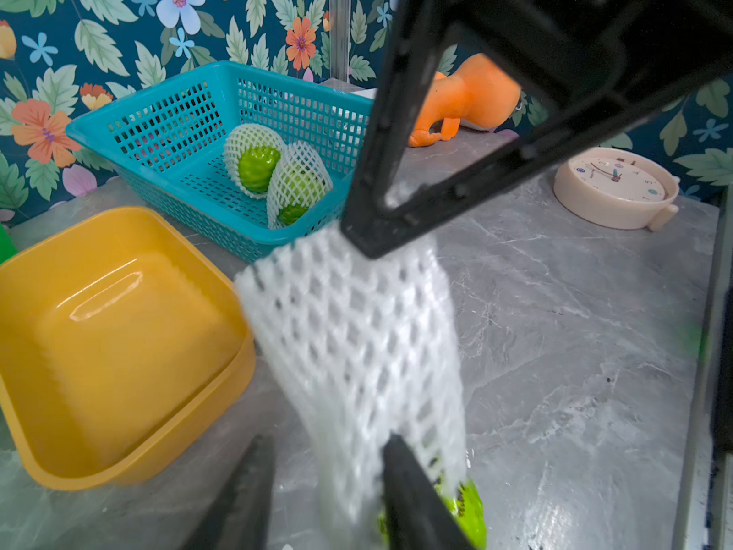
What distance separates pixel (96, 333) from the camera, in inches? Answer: 11.1
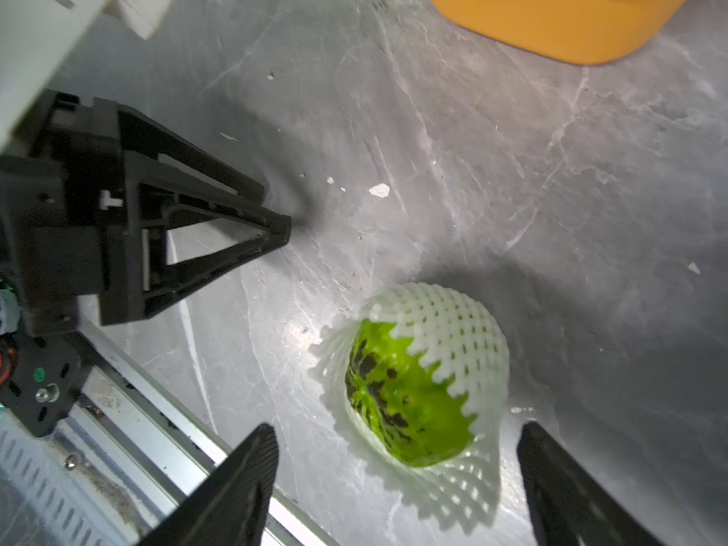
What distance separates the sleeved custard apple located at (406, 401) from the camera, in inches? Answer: 4.5
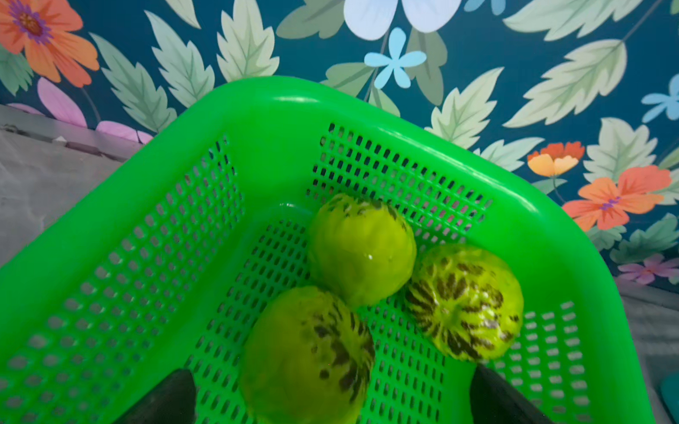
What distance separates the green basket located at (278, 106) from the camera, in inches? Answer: 7.7
